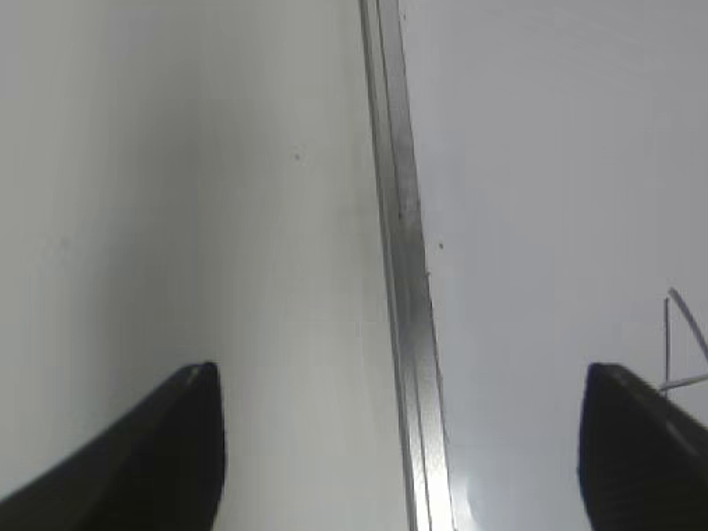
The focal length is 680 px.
Where along the depth axis is the surface at (418, 293), counting from the camera? Tell me briefly. 32.0 centimeters.
Range to the surface at (315, 96)? Answer in a sentence. The depth is 33.7 centimeters.
Distance of the surface at (478, 417) from camera < 14 centimeters? Nope.
Please estimate how far the surface at (506, 127) lies from the surface at (335, 4). Tell me briefly. Just about 10.7 centimeters.
